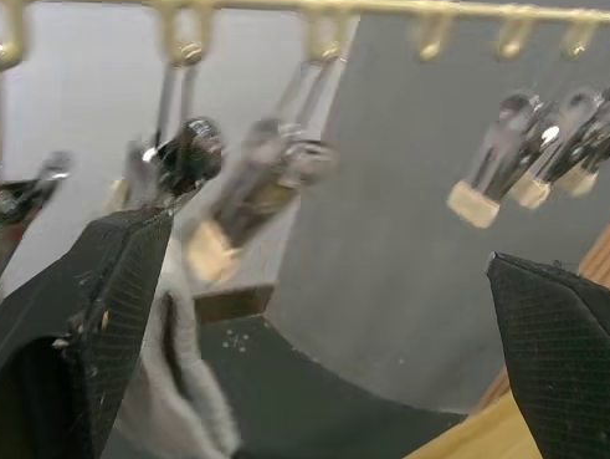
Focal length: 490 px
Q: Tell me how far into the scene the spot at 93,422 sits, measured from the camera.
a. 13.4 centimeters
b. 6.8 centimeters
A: b.
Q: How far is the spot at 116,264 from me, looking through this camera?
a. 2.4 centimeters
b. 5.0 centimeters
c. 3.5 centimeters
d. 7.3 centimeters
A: d.
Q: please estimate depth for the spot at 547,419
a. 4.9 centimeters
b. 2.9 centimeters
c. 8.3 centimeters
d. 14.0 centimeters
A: c.
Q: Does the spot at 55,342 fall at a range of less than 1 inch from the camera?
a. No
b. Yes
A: a.
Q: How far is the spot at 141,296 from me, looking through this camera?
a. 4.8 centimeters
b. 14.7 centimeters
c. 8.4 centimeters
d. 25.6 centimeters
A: c.
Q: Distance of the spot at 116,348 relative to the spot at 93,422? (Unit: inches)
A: 0.4 inches.
